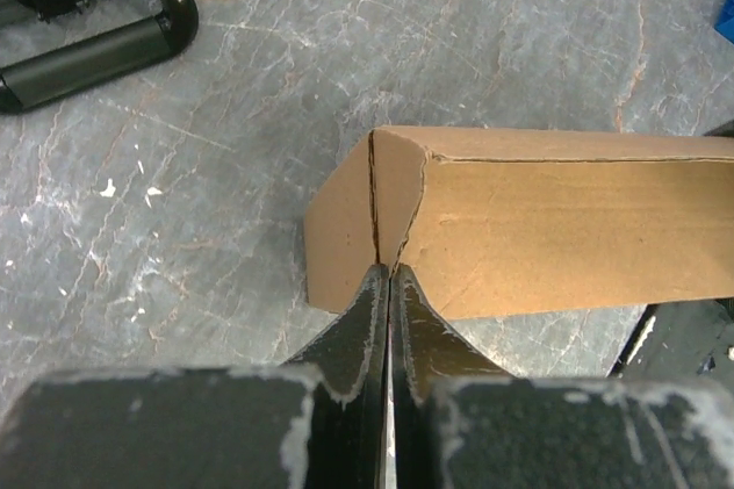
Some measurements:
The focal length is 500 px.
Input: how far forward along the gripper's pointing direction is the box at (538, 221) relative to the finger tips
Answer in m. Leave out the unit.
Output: 0.027
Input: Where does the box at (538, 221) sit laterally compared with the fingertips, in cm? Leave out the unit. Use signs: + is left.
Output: -5.1
